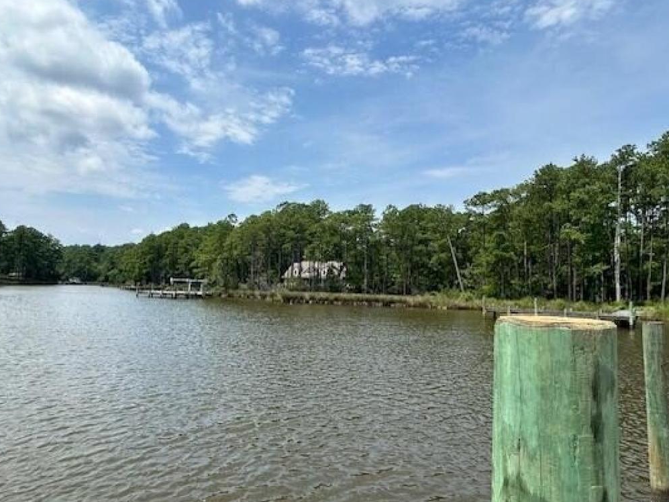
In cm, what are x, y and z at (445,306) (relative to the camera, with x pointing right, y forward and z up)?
(1192, 5203, -597)

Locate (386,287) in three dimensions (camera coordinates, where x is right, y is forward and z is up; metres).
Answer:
(7.77, 73.09, -5.56)

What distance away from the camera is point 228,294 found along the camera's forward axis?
3034 inches

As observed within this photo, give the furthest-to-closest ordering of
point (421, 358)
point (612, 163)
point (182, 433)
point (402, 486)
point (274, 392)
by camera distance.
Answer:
point (612, 163), point (421, 358), point (274, 392), point (182, 433), point (402, 486)

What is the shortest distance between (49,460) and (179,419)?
305cm

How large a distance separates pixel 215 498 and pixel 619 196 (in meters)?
45.1

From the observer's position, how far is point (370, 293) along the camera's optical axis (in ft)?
231

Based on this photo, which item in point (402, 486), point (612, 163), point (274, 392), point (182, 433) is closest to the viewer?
point (402, 486)

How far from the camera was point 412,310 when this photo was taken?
167 feet

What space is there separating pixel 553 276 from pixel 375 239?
25.6m

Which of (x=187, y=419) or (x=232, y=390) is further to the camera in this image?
(x=232, y=390)

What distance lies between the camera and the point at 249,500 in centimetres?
749

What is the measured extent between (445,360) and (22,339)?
19710mm

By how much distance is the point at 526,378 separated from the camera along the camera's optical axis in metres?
1.67

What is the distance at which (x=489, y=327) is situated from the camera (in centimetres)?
3409

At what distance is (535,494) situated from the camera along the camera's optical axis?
5.48ft

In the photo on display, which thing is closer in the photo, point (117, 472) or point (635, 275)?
point (117, 472)

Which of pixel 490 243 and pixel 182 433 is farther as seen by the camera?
pixel 490 243

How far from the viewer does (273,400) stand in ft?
43.6

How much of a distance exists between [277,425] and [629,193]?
147 ft

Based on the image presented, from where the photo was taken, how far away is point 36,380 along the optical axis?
580 inches

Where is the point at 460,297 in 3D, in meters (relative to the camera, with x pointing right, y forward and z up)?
(13.93, 53.73, -5.19)

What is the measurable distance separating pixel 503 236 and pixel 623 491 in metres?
48.4
